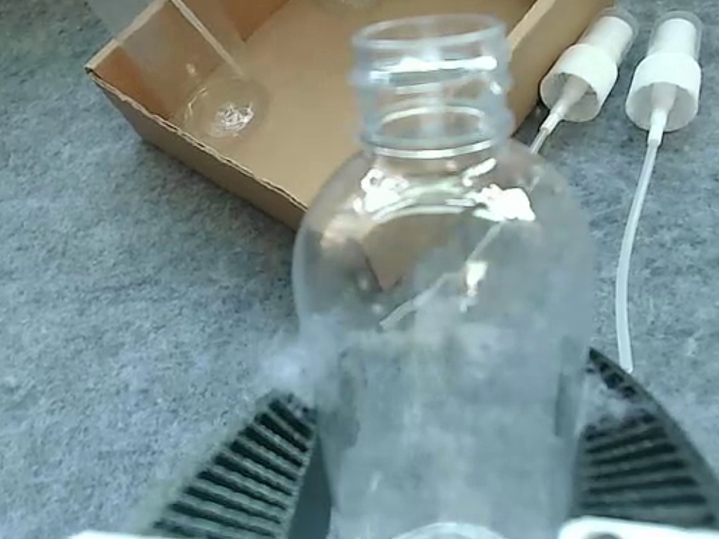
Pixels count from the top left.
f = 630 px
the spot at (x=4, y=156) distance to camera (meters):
0.314
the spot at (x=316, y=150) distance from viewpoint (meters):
0.258
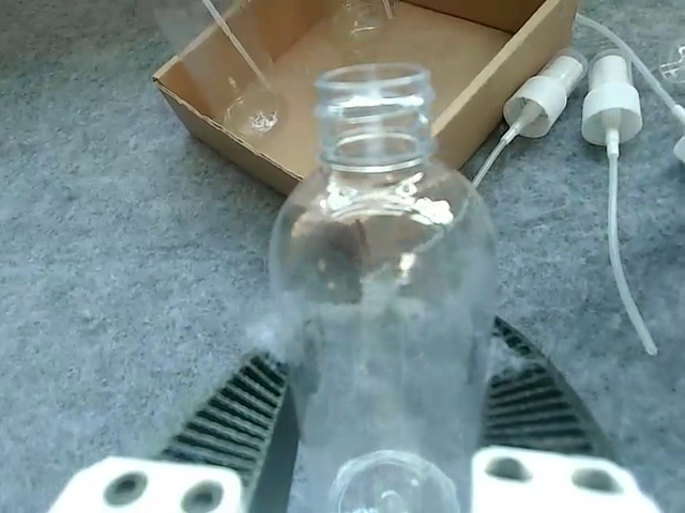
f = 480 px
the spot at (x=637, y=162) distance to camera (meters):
0.209
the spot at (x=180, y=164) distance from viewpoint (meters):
0.277
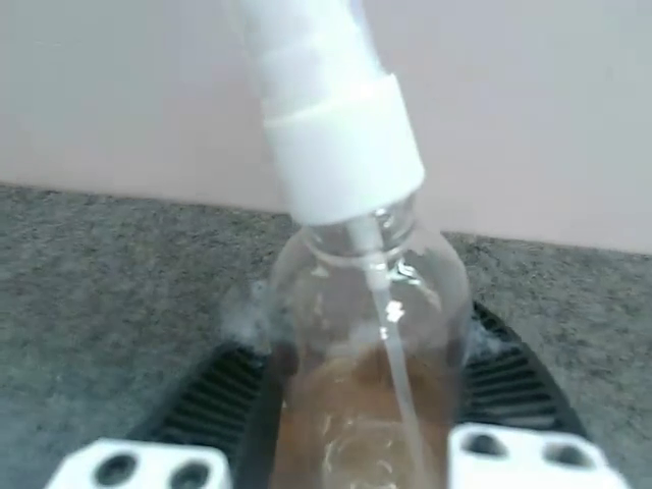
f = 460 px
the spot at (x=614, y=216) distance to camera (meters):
0.212
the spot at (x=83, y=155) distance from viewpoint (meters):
0.262
